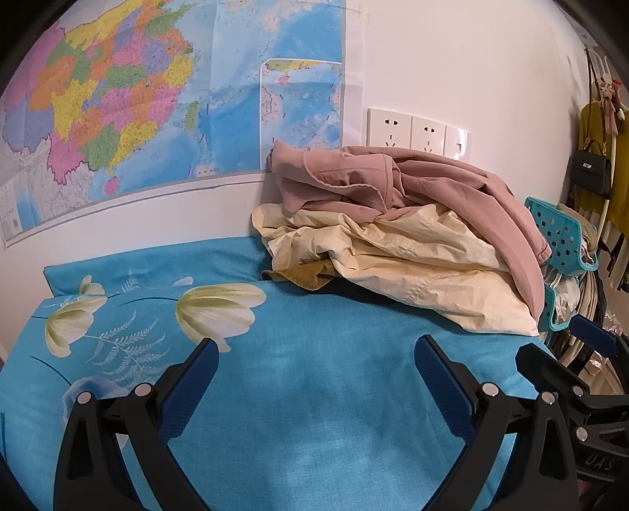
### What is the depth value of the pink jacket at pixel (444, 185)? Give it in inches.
approximately 9.8 inches

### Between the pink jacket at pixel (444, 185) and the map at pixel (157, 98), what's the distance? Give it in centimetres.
approximately 44.1 centimetres

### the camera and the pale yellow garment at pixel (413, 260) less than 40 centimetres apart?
yes

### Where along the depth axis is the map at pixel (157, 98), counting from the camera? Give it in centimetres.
approximately 25.1 centimetres

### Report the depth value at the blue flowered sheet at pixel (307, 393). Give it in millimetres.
approximately 214 millimetres

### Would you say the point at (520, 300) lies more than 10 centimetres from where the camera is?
yes

